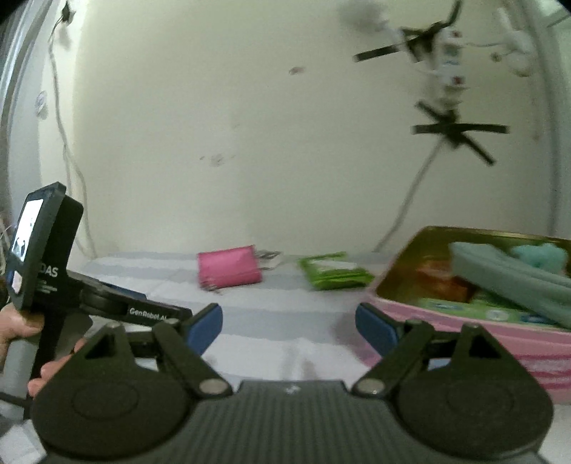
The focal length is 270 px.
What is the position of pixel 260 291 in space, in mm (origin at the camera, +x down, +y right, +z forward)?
(66, -46, 385)

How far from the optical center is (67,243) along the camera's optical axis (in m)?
0.12

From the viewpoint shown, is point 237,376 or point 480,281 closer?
point 237,376

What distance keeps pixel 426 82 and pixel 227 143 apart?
1.419 ft

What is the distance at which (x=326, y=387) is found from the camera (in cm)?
5.6

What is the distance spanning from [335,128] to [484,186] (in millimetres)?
332

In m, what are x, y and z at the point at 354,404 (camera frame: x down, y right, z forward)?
(0.034, 0.013, 0.049)

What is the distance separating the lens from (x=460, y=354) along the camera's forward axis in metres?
0.06

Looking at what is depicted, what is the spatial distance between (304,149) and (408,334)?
473 mm

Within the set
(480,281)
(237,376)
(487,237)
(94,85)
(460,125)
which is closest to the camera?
(237,376)

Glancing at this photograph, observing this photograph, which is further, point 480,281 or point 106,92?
point 106,92

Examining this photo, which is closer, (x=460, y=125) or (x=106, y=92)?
(x=460, y=125)

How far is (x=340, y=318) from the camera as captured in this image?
0.966 feet

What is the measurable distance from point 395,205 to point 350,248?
0.13 metres

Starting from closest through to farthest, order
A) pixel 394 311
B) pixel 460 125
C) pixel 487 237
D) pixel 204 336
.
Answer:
pixel 204 336, pixel 394 311, pixel 487 237, pixel 460 125

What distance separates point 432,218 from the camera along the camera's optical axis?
0.48 meters

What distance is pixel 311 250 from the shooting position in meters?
0.56

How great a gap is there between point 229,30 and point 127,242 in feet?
2.02

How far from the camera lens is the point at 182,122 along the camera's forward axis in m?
0.53

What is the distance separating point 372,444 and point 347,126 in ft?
1.69

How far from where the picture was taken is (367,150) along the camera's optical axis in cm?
47.6

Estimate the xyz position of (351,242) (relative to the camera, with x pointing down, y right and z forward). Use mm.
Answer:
(-6, 121, 535)

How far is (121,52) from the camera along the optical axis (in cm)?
49.4
